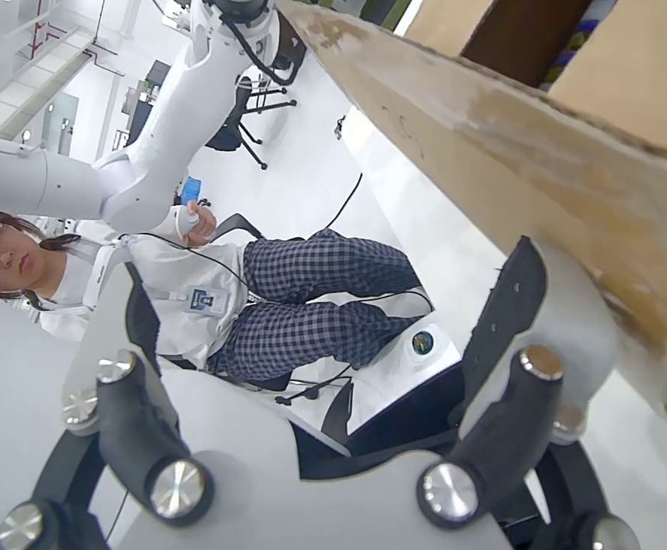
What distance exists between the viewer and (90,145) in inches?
210.94

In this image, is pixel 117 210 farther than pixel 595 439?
Yes

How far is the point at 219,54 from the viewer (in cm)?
37.0

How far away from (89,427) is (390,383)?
0.767m

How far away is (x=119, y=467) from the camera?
64 millimetres

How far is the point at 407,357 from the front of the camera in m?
0.758

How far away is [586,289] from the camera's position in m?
0.082

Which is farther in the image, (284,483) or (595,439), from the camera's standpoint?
(595,439)

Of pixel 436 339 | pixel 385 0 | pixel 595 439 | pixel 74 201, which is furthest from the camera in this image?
pixel 385 0

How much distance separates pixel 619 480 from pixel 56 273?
3.391 feet

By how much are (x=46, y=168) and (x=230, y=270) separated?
1.772 feet

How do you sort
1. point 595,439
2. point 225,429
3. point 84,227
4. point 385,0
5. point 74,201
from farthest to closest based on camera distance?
point 385,0 > point 84,227 > point 74,201 > point 225,429 > point 595,439

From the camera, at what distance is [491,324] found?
9.4cm

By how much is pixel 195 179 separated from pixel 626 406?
4920mm

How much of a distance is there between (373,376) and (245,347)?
330mm

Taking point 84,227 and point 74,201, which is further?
point 84,227

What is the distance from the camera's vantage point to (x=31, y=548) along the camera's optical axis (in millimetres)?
59

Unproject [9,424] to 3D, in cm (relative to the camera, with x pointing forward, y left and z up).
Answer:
(25.9, 24.4, -11.4)

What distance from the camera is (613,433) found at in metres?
0.254

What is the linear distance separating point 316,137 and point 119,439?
7.724 ft

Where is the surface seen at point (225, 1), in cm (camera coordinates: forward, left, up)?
(29.6, 10.0, 24.8)

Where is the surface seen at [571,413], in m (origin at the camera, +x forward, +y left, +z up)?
(0.078, -0.051, -0.030)

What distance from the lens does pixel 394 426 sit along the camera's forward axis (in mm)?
775
